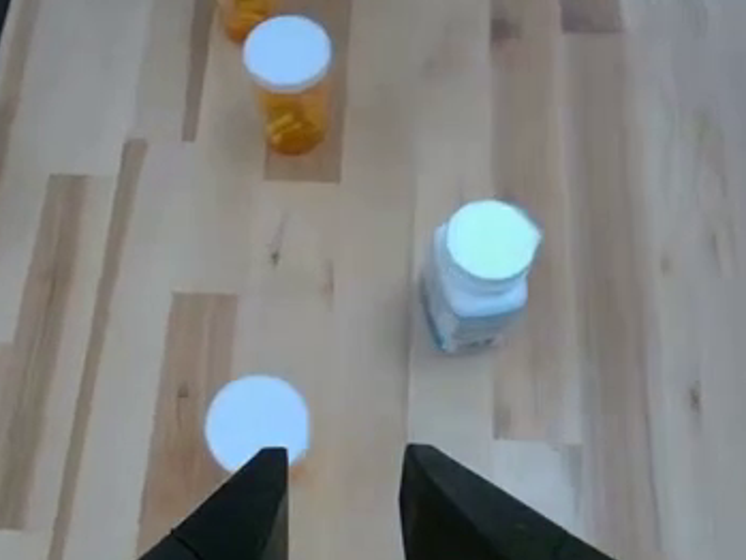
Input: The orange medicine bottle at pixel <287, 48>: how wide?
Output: 3.8 centimetres
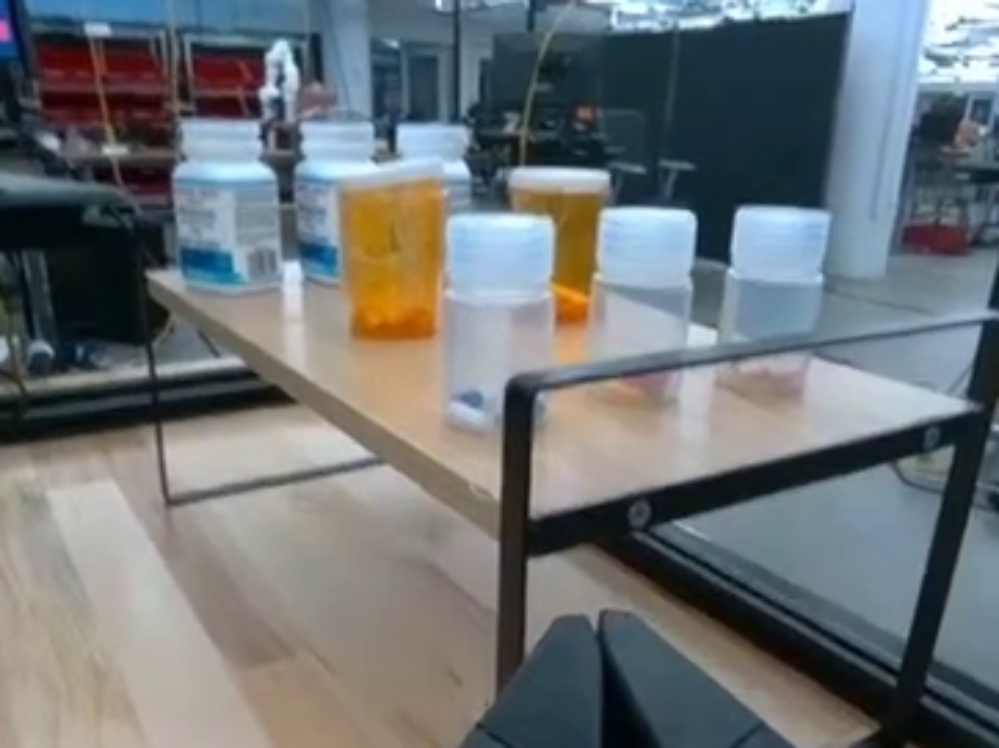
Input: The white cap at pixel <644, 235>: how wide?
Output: 3.1 centimetres
